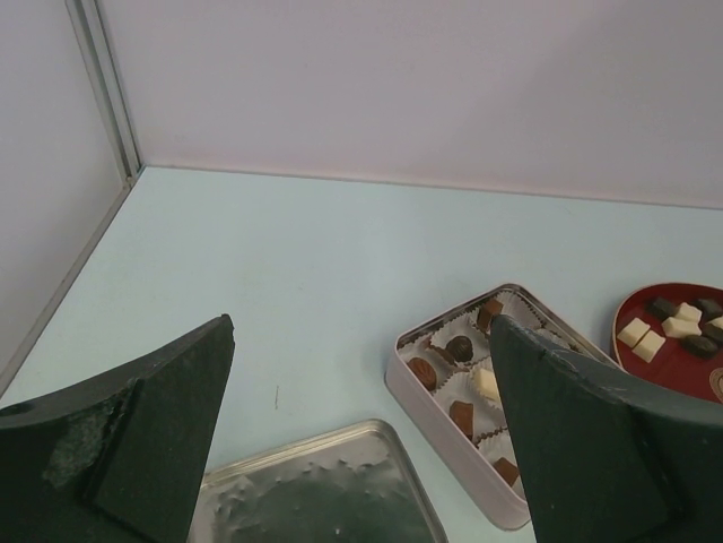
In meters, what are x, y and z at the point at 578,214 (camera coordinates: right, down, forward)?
(0.343, -0.097, 0.705)

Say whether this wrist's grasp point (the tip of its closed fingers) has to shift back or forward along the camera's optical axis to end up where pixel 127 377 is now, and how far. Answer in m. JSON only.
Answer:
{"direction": "back", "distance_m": 0.056}

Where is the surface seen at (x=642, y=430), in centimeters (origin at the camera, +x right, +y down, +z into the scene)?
(4.3, 2.4, 6.7)

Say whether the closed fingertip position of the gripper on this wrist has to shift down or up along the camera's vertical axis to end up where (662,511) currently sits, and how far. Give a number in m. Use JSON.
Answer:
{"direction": "down", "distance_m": 0.018}

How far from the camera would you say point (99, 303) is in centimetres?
47.5

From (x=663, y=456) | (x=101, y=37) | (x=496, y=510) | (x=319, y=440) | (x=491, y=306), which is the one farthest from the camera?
(x=101, y=37)

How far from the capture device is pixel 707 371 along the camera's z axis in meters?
0.494

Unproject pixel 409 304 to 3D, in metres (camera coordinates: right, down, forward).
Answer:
(0.052, 0.035, 0.522)

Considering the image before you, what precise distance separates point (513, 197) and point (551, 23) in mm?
252

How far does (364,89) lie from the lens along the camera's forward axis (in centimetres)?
62.2

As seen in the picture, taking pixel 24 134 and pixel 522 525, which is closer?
pixel 522 525

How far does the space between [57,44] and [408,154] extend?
472 millimetres

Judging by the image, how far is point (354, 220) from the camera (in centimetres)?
63.0

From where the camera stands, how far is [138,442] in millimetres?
88

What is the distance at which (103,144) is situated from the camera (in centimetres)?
62.0

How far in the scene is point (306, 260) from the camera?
21.95 inches

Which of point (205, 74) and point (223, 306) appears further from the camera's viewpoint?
point (205, 74)

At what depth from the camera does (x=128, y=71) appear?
1.944ft

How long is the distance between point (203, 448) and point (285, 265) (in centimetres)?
43.3

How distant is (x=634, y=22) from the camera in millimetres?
574

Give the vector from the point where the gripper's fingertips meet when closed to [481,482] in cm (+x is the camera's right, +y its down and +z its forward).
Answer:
(9.5, 14.8, 20.1)

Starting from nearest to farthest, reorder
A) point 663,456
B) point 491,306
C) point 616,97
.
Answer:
point 663,456 → point 491,306 → point 616,97

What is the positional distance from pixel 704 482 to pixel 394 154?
67.2 centimetres

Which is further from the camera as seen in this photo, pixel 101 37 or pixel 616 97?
pixel 616 97

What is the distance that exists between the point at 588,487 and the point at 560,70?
663 mm

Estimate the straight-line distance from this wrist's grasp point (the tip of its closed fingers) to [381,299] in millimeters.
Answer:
375

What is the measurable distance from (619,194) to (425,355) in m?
0.541
